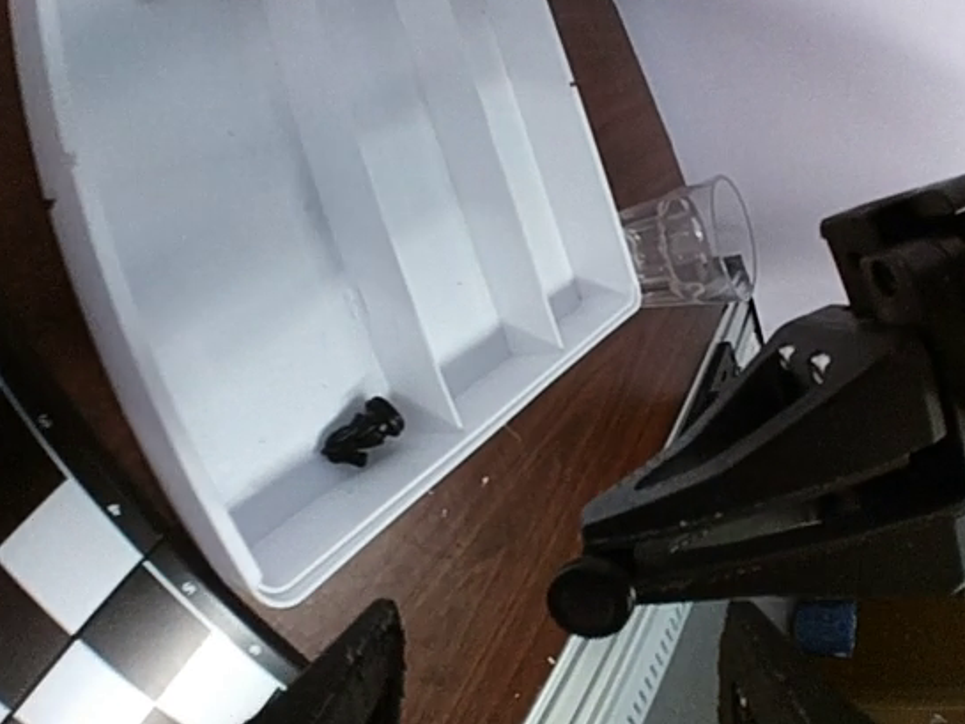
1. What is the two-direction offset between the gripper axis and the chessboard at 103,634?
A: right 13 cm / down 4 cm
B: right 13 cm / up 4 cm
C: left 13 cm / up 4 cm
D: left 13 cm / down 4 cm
D
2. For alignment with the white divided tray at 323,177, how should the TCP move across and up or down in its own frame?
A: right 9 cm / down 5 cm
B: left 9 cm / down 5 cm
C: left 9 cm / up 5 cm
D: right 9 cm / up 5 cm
C
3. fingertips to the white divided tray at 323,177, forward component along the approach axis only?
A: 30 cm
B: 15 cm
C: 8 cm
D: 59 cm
B
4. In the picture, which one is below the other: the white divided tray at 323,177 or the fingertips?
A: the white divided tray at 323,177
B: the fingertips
B
